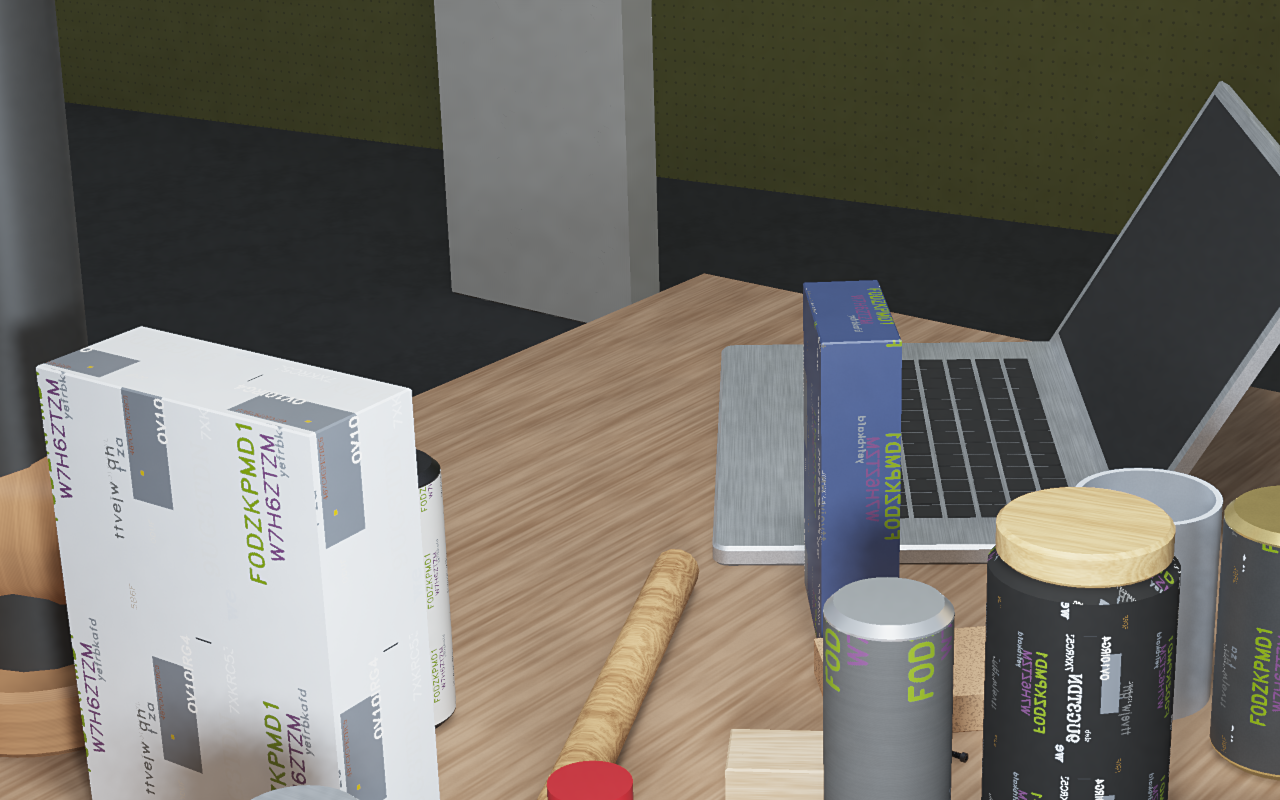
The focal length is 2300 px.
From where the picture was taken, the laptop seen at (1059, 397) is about 58 inches away.
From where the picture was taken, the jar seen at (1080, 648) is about 37 inches away.
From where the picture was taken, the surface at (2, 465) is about 42 inches away.
